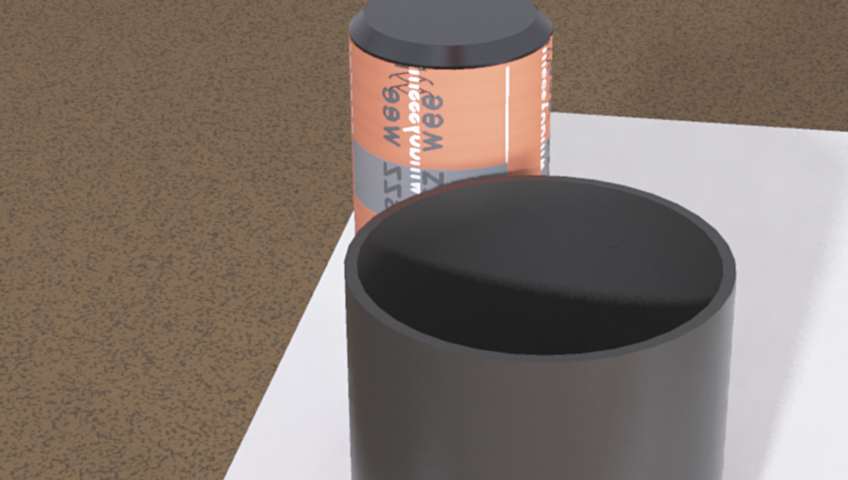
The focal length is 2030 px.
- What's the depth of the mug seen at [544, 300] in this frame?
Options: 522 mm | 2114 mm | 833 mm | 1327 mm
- 522 mm
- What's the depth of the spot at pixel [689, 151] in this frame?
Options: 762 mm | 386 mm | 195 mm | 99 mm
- 762 mm
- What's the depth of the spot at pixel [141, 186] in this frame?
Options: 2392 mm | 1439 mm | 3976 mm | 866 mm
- 1439 mm
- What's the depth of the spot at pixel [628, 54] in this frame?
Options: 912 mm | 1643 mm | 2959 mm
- 1643 mm
